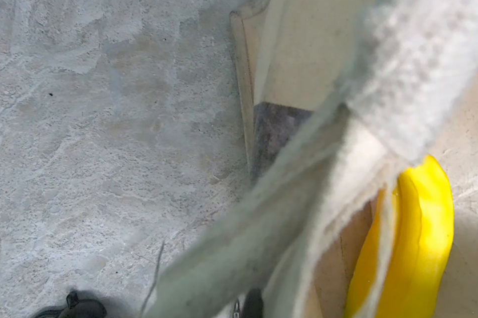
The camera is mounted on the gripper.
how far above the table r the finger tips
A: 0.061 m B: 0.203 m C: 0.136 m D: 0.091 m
B
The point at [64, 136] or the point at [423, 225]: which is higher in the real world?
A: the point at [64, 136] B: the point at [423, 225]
B
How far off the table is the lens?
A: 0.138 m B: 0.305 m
B
